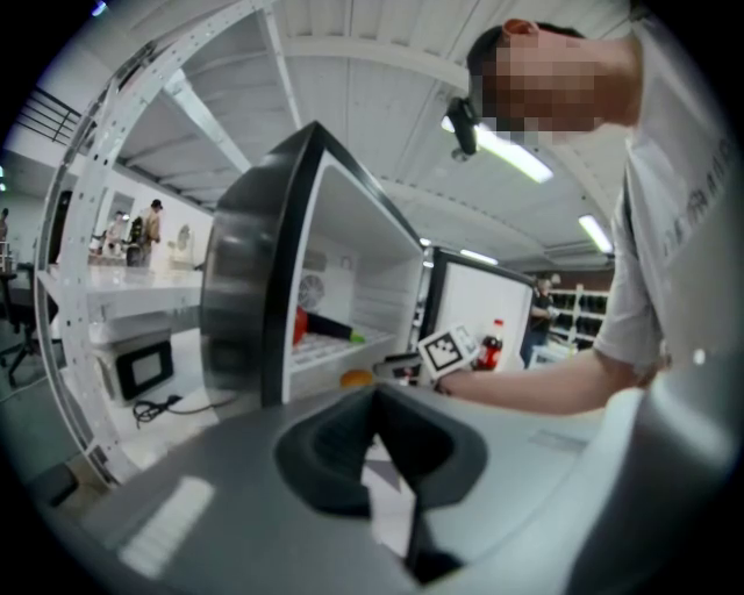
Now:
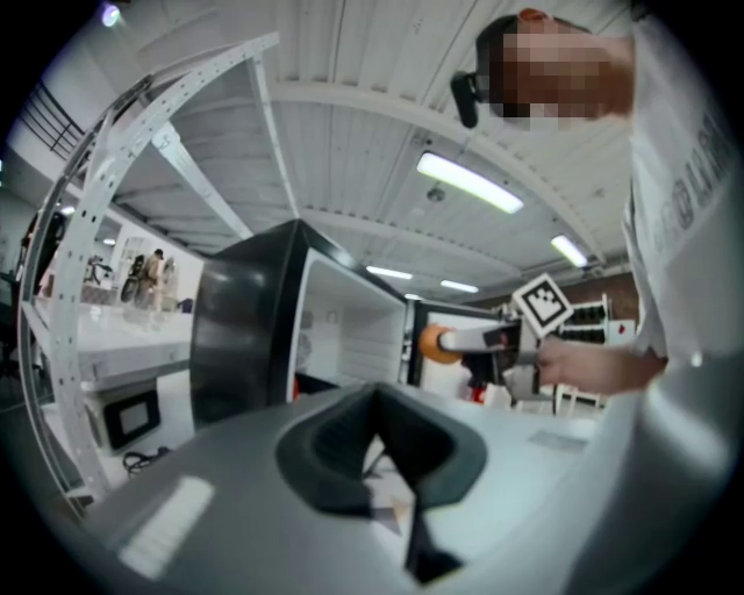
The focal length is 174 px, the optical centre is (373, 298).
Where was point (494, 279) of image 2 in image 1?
[516, 254]
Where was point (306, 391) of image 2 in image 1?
[317, 331]
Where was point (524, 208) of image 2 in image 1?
[554, 180]
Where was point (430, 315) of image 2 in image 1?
[450, 266]
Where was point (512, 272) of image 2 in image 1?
[534, 248]
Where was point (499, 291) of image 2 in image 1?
[519, 266]
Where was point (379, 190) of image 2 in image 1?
[400, 147]
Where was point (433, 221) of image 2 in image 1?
[456, 184]
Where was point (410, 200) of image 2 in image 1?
[433, 159]
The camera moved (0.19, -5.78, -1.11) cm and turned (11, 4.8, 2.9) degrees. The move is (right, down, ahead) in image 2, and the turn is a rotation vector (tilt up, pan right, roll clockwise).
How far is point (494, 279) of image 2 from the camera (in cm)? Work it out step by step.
In image 1: (516, 254)
Lens distortion: too large to triangulate
Depth by eye ≈ 424.0 cm
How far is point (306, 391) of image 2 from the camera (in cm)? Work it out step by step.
In image 1: (317, 331)
Lens distortion: too large to triangulate
Depth by eye ≈ 33.6 cm
